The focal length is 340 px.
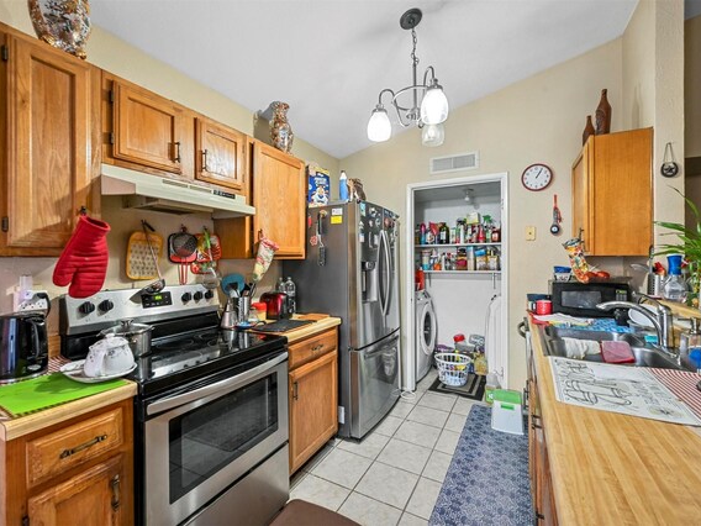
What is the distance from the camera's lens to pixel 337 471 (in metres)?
2.09

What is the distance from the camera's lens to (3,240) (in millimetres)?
1138

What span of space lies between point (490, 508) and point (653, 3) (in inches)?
114

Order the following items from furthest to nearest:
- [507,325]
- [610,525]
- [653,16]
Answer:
1. [507,325]
2. [653,16]
3. [610,525]

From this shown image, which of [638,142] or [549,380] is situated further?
[638,142]

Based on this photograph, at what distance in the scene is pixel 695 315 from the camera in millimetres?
1287

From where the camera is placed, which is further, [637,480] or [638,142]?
[638,142]

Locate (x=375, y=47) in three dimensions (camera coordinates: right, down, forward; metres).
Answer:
(0.16, -1.36, 2.12)

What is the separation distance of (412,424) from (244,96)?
2732mm

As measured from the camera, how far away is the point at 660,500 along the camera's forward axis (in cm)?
56

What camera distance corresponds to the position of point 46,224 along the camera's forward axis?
1218 millimetres

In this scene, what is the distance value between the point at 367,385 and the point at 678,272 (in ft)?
6.25

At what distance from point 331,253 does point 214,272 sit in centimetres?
80

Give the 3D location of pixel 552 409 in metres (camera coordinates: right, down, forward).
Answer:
(0.55, 0.40, 0.91)

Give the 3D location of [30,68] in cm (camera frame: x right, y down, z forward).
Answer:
(-112, -68, 117)

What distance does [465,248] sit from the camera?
3.84 metres

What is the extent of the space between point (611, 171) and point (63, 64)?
2816mm

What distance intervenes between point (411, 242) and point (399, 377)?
1287 millimetres

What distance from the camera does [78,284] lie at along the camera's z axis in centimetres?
128

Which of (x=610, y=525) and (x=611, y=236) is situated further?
(x=611, y=236)

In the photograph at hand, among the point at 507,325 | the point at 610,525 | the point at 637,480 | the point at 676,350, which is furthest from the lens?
the point at 507,325

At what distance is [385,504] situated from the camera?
181 centimetres

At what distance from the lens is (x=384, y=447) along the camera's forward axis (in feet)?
7.68
